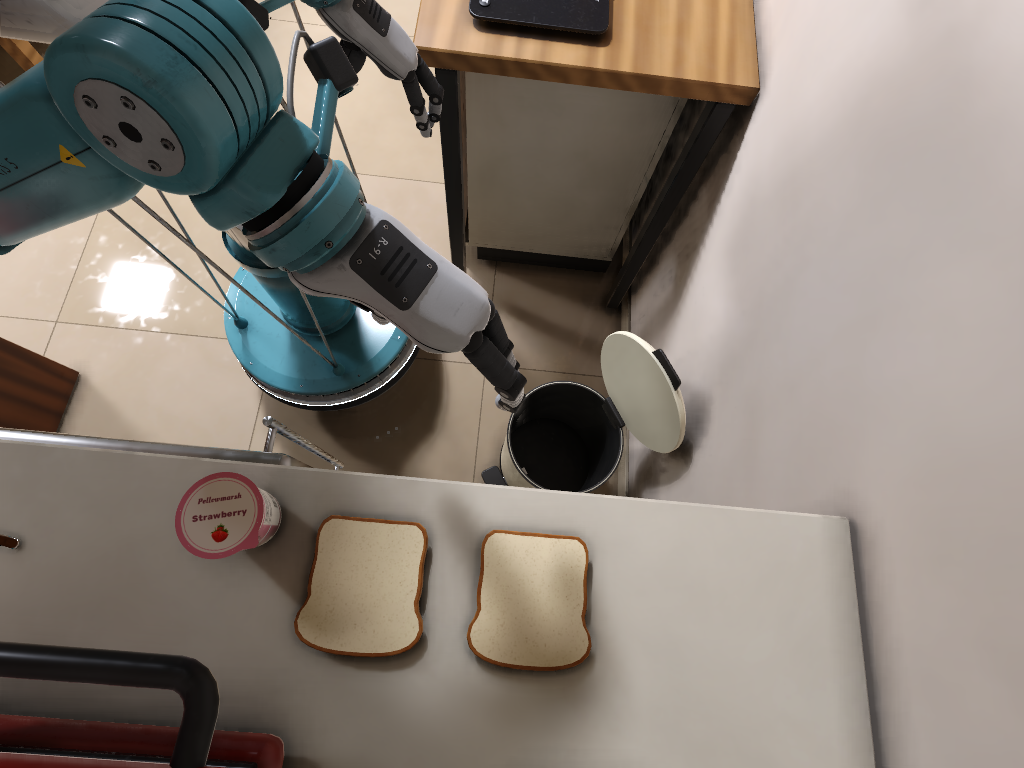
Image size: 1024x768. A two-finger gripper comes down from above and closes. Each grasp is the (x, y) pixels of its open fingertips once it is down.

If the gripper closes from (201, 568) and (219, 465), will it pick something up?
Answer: Yes

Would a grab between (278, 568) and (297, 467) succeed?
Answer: No

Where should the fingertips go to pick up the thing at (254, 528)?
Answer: [[220, 571], [249, 465]]

